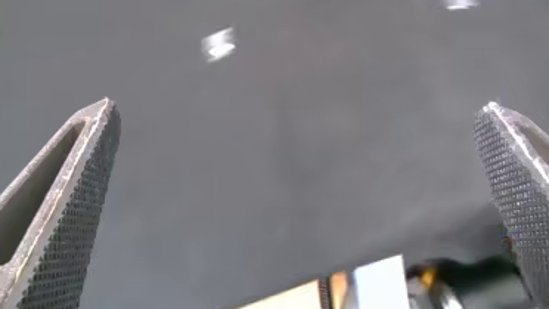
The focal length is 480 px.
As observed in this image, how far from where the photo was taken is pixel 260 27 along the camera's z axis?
45.2 centimetres

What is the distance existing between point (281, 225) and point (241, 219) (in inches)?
1.40

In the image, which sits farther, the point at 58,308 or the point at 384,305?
the point at 384,305

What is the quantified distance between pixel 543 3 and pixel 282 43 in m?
0.242

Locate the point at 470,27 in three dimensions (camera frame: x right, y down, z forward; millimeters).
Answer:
(179, -117, 441)

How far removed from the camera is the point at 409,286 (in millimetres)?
416

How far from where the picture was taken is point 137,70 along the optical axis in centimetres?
45.2

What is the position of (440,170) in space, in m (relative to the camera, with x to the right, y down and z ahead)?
(0.144, 0.014, 0.421)

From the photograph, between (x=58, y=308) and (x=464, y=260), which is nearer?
(x=58, y=308)

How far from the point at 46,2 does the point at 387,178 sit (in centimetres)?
37.8

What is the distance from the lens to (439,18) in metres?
0.444

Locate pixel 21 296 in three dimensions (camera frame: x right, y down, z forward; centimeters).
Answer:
(-3.9, 2.2, 7.1)

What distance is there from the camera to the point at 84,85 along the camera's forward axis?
45.2cm

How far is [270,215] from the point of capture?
0.423m

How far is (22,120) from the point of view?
44.9 centimetres

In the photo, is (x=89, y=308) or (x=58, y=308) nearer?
(x=58, y=308)

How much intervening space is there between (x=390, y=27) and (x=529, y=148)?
1.197ft

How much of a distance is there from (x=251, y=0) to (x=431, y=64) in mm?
179

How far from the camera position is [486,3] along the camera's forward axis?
17.45 inches

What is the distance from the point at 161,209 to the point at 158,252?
0.038m

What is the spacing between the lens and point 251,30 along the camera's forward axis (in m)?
0.452
